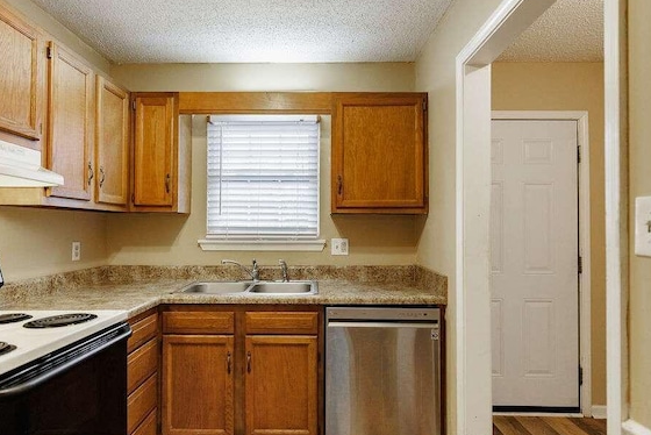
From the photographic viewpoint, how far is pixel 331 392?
7.65ft

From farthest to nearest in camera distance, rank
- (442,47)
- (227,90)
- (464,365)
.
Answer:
(227,90) → (442,47) → (464,365)

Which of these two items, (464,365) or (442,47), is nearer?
(464,365)

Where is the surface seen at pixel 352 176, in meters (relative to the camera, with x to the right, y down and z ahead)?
(0.17, -0.26, 2.73)

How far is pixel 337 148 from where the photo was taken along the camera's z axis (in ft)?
8.94

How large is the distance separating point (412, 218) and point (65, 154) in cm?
215

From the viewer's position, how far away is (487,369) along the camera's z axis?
201 centimetres

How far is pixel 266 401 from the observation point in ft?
7.76

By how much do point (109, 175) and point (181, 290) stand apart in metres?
0.80

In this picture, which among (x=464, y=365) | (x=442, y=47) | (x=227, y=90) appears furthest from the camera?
(x=227, y=90)

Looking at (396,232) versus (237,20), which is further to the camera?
(396,232)

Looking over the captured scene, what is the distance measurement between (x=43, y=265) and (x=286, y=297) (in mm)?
1363

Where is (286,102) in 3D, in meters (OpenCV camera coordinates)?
(-0.25, -0.74, 2.80)

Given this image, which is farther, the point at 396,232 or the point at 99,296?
the point at 396,232

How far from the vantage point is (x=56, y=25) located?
2.44 meters

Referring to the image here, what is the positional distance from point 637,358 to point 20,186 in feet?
7.32

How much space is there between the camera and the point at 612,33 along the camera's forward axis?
3.12 ft

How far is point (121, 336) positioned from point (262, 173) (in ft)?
5.17

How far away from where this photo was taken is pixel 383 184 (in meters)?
2.73

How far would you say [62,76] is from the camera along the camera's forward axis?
2.01 meters

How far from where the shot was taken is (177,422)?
2.35 meters

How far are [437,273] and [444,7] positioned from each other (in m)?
1.44

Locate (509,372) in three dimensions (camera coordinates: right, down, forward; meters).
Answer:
(1.28, 1.08, 3.08)
